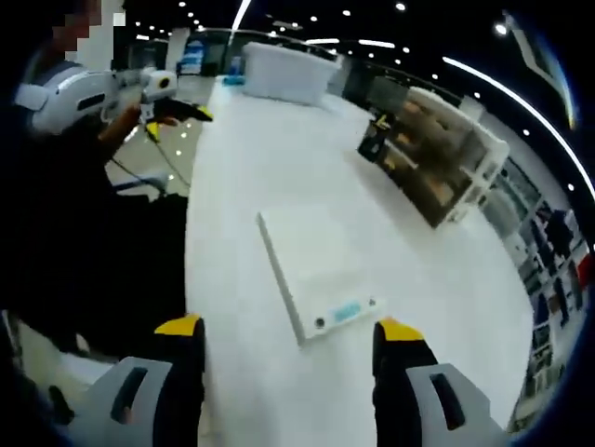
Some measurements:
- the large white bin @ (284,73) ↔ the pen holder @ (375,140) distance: 0.510 meters
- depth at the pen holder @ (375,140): 0.437 meters
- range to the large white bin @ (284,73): 0.615 meters
